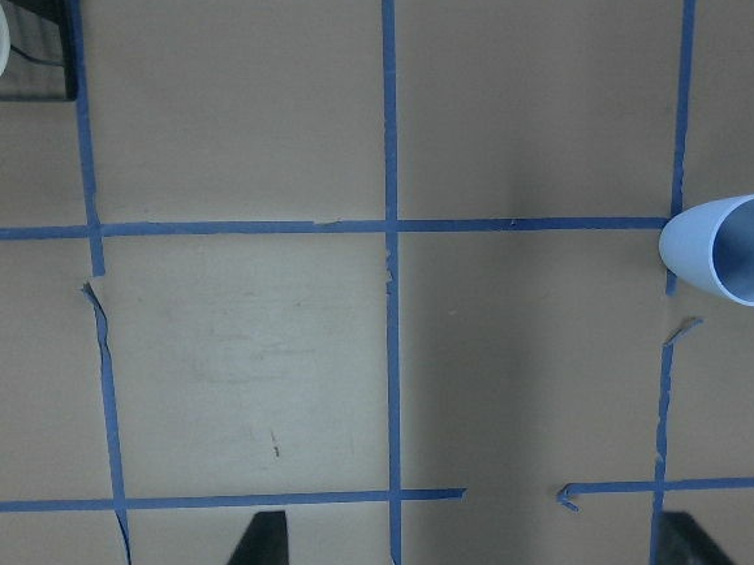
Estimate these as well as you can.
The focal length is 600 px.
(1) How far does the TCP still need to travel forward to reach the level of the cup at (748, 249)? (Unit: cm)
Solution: ~33 centimetres
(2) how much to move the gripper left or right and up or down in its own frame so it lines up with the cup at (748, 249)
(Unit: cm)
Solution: 25 centimetres to the right; 7 centimetres up
